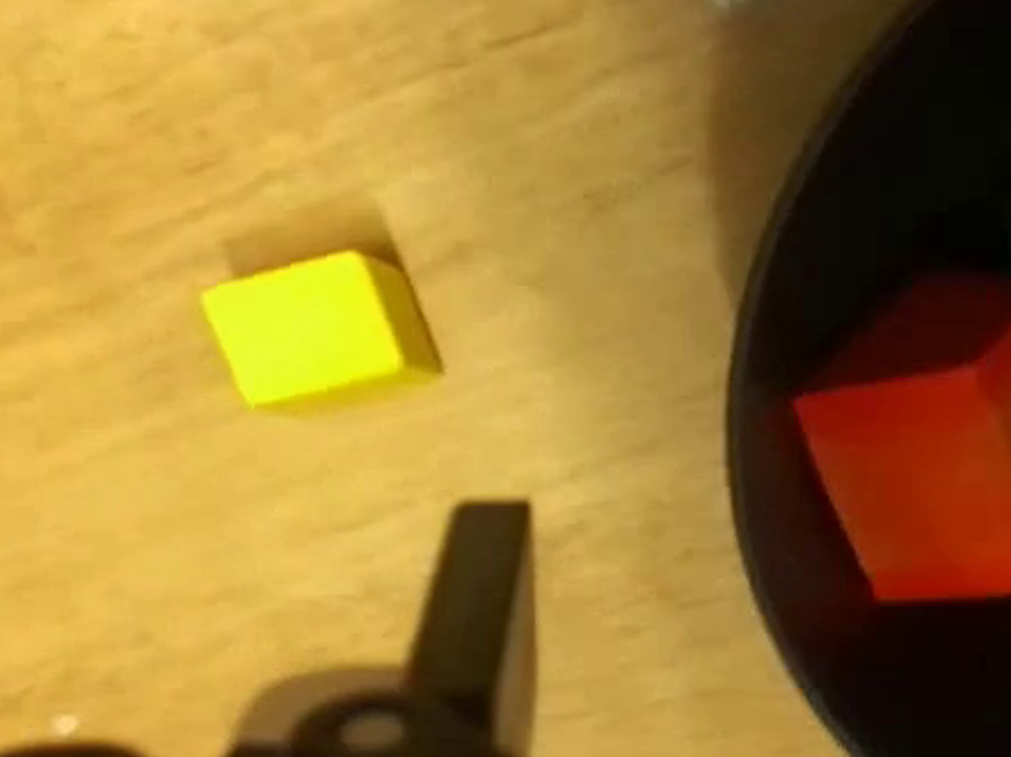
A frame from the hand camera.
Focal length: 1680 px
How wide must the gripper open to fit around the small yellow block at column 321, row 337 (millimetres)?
31 mm
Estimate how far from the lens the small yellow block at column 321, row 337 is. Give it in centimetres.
26.6 cm
